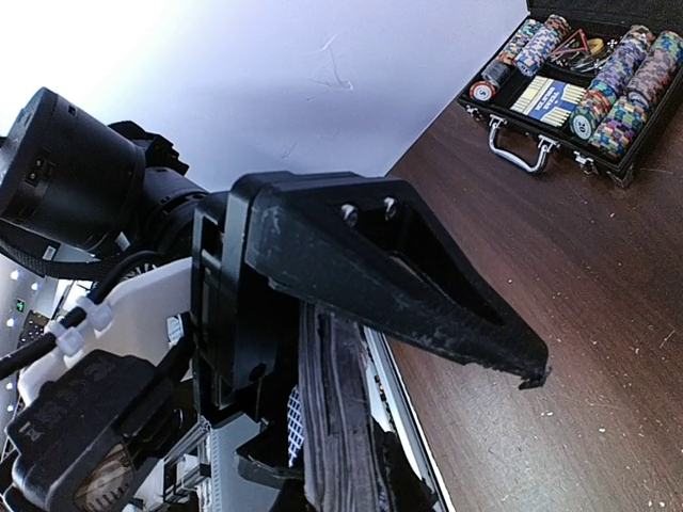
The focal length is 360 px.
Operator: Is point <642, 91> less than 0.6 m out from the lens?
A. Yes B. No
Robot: A.
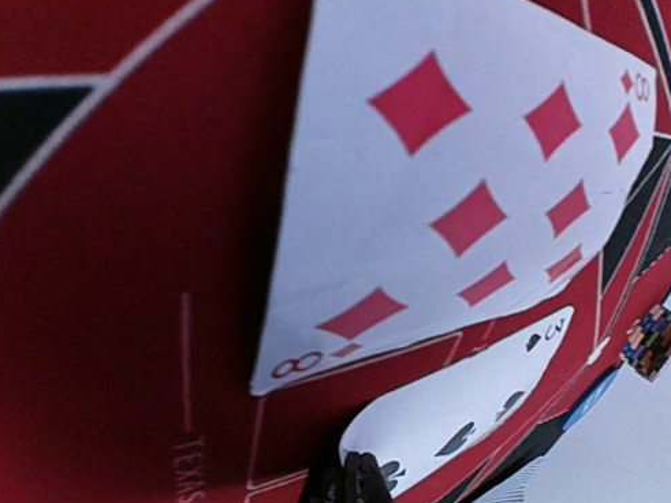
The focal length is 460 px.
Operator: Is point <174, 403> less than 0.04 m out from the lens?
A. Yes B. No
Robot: B.
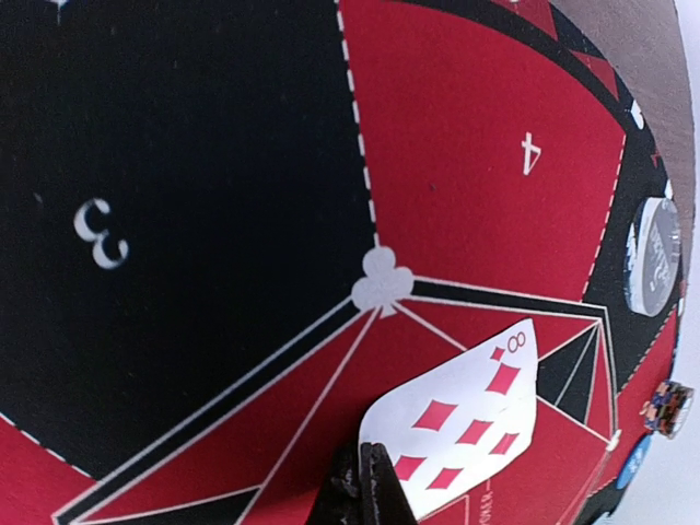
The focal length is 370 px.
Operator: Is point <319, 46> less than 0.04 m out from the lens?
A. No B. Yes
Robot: A.
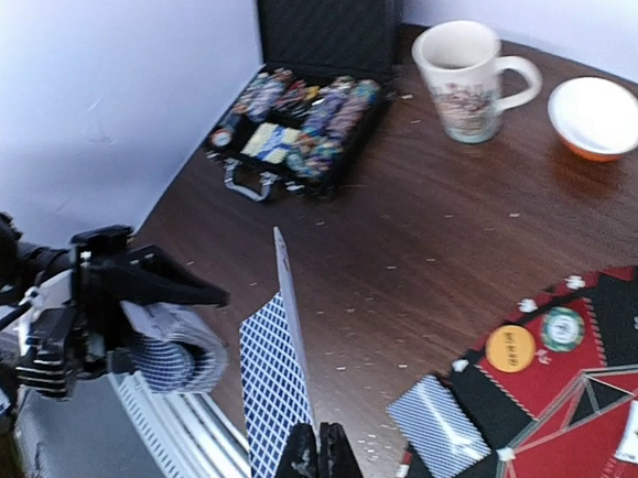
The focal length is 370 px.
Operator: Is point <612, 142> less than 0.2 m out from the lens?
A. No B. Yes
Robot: A.
